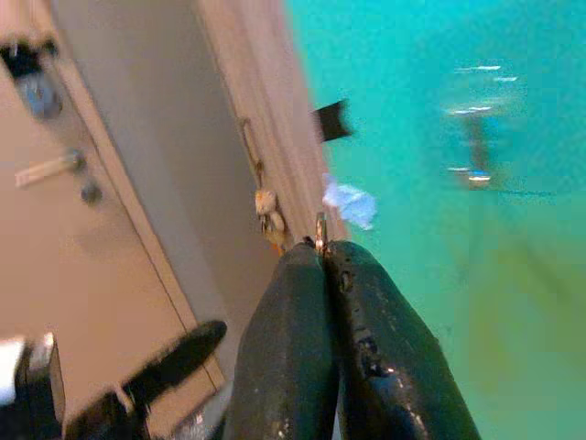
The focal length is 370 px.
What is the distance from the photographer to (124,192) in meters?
0.840

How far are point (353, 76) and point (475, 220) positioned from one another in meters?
0.079

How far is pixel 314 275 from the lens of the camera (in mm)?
74

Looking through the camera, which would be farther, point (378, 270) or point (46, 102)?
point (46, 102)

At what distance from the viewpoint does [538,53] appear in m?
0.101

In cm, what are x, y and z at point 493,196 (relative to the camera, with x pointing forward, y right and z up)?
(12.8, 6.9, 0.7)

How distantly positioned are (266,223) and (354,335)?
0.708 meters

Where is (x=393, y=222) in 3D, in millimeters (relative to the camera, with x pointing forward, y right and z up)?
(177, 48, -3)

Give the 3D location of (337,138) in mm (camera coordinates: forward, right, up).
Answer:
(190, 23, 39)

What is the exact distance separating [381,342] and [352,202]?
142 mm

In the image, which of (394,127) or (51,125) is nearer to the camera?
(394,127)

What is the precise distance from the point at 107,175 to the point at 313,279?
2.831 feet

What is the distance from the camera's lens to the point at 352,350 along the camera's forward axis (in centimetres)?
6.2

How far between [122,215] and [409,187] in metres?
0.830

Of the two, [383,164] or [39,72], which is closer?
[383,164]

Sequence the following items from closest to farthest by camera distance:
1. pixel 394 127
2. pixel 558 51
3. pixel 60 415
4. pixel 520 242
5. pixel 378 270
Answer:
pixel 378 270, pixel 558 51, pixel 520 242, pixel 394 127, pixel 60 415

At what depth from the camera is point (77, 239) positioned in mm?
831

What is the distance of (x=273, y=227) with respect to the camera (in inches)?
29.96

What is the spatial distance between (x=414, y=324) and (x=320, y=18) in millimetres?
146

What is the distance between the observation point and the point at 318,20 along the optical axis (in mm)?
167

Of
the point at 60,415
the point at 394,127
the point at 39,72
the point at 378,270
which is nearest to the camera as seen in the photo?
the point at 378,270

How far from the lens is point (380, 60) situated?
0.147 meters

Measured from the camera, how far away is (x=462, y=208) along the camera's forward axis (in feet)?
0.458
